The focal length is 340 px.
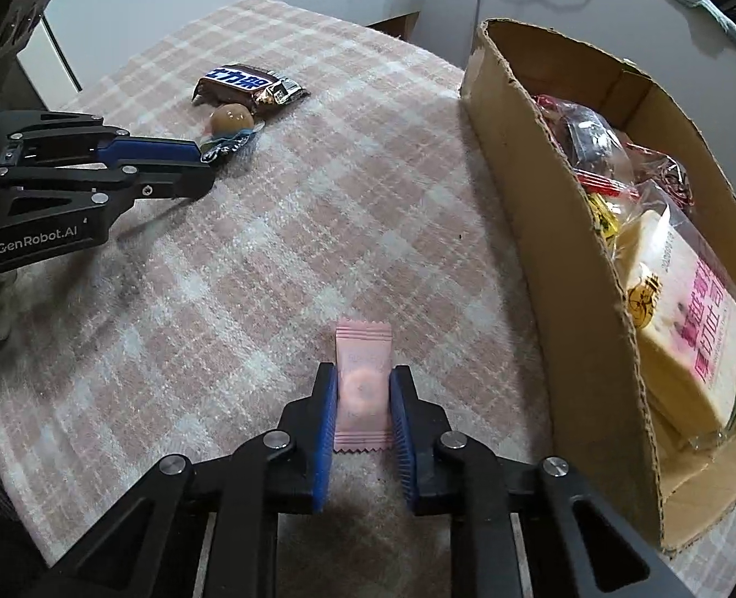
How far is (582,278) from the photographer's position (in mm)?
91

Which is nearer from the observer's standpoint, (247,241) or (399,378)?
(399,378)

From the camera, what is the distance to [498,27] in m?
0.14

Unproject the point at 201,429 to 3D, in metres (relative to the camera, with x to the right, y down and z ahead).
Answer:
(-0.064, 0.051, 0.113)

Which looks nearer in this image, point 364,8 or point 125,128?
point 125,128

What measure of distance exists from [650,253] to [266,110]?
0.694 ft

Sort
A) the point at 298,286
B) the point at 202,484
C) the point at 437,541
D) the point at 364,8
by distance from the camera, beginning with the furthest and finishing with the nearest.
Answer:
the point at 364,8 → the point at 298,286 → the point at 437,541 → the point at 202,484

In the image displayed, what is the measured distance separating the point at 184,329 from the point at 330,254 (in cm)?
7.0

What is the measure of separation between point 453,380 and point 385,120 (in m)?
0.15

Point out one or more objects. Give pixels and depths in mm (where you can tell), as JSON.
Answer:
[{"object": "cardboard box", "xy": [566, 282], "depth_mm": 103}, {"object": "large bagged yellow cake", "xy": [688, 327]}, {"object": "small pink sachet", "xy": [361, 350], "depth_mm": 129}]

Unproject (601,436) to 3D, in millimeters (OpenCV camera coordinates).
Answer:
(73, 44, 82)

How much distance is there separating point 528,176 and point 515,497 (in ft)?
0.37

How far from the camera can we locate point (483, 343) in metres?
0.13

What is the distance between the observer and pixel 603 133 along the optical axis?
0.14 metres

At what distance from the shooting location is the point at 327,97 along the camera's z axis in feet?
0.60

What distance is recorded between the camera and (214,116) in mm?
158

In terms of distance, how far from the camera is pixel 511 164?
134mm

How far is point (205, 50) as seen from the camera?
0.21 m
